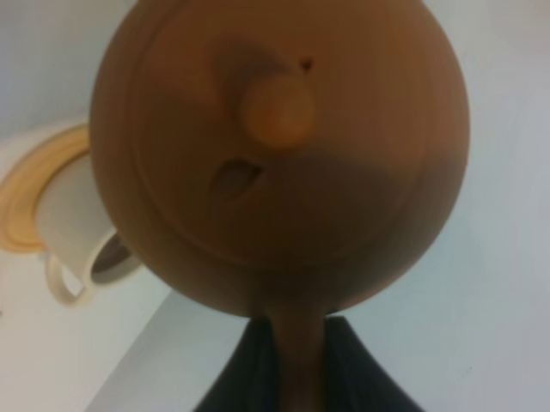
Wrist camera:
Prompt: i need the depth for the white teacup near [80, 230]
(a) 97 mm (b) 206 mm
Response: (b)

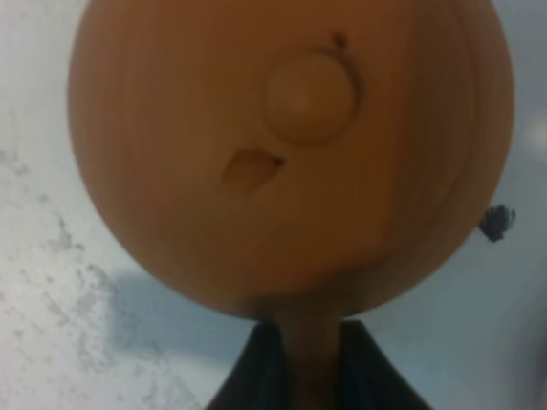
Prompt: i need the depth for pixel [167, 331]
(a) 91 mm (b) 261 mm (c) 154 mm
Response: (c)

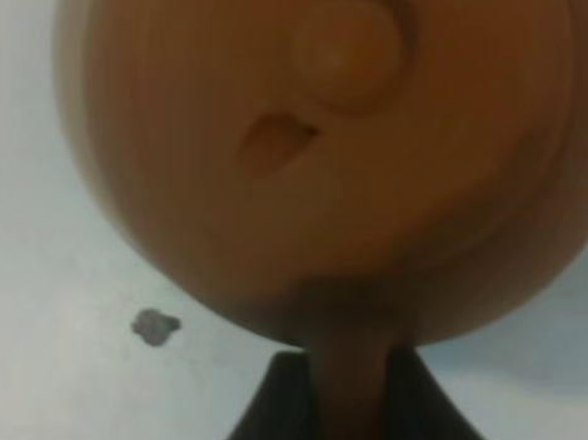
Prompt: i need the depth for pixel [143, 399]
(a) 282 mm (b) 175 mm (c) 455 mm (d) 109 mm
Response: (b)

